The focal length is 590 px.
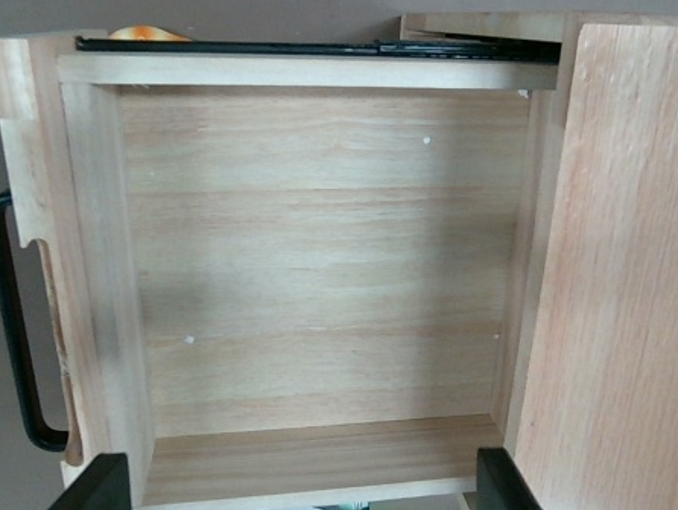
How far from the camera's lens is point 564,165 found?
0.902 ft

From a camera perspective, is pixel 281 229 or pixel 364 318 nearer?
pixel 281 229

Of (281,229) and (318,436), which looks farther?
(318,436)

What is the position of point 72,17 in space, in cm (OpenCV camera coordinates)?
(-23.5, -20.9, 51.4)

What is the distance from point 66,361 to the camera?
31.3 centimetres

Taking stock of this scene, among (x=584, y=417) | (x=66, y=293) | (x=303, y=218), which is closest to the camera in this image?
(x=66, y=293)

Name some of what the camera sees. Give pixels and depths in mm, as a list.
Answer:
- black handle (20, 326): 341 mm

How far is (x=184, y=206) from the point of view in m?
0.376

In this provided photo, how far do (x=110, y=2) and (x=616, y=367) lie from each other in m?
0.494

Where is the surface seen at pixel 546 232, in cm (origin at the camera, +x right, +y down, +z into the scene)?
(10.2, -1.1, 28.9)

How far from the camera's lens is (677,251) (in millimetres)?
303

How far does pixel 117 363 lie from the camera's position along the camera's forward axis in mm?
349

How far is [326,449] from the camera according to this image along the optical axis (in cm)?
43.6

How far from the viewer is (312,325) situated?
424 millimetres

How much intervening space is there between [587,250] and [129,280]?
0.267 meters

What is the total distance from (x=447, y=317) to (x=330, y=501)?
153 millimetres

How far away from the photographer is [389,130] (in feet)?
1.237

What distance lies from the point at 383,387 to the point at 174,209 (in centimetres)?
20.6
